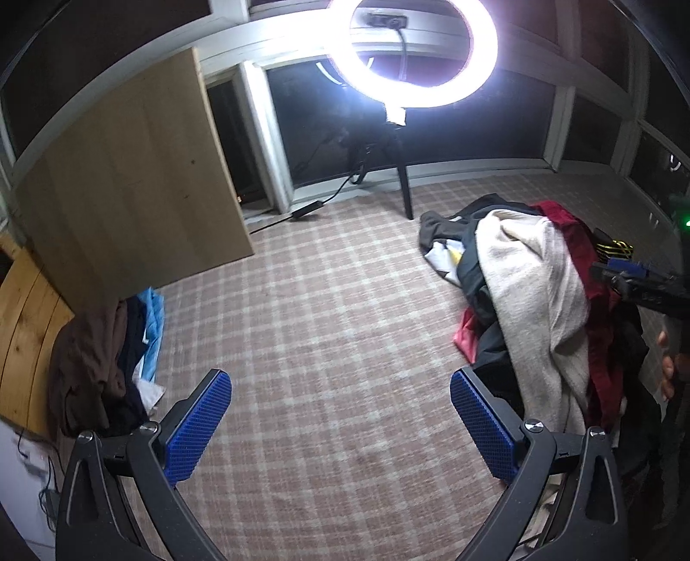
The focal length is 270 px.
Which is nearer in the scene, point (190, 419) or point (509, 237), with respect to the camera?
point (190, 419)

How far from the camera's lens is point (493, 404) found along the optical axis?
76 millimetres

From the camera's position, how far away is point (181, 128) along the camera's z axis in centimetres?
31.1

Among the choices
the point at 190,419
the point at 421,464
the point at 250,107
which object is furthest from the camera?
the point at 250,107

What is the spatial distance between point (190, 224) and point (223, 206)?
0.242ft

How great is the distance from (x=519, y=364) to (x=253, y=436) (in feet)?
1.062

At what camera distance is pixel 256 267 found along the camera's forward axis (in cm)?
46.7

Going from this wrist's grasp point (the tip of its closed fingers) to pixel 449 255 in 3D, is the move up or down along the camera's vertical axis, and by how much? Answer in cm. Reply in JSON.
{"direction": "up", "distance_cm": 9.6}

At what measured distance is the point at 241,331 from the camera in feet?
1.257

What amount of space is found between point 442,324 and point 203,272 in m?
0.444

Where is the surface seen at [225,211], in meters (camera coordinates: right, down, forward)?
(-0.203, -0.143, 0.422)

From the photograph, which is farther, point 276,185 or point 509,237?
point 276,185

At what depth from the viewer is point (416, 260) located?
43.1 centimetres

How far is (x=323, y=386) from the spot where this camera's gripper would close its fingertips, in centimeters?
20.7

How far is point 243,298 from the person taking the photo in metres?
0.424

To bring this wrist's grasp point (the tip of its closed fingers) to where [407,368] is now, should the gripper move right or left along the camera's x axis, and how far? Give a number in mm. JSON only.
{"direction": "right", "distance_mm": 85}

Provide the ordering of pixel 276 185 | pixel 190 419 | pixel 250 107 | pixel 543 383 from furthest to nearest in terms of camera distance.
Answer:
pixel 276 185
pixel 250 107
pixel 543 383
pixel 190 419

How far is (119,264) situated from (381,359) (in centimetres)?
54.6

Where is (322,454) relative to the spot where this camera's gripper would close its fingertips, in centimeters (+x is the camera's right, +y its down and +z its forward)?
(-2.1, 15.1, 13.5)

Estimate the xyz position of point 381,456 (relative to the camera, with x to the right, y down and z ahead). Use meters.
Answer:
(0.046, 0.185, 0.256)

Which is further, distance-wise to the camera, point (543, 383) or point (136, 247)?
point (136, 247)

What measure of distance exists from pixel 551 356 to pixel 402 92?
0.425 m

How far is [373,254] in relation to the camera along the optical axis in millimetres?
449

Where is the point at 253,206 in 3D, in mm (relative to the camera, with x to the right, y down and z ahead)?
(-203, -198, 569)

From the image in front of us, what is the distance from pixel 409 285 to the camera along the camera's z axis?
40.0cm

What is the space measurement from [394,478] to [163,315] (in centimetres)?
45.9

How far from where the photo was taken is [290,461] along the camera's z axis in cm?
26.2
